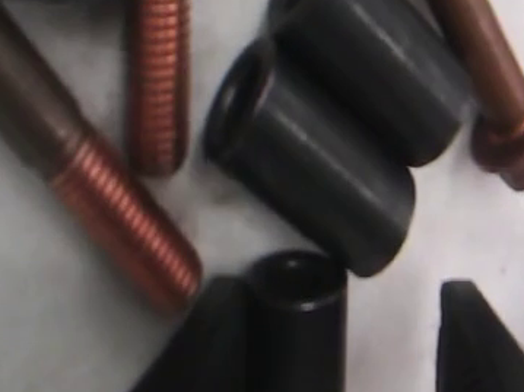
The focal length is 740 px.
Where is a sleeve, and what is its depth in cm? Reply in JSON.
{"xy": [297, 378], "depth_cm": 11.3}
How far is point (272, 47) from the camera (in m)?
0.11
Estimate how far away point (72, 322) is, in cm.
11.5
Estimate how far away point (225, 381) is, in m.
0.10
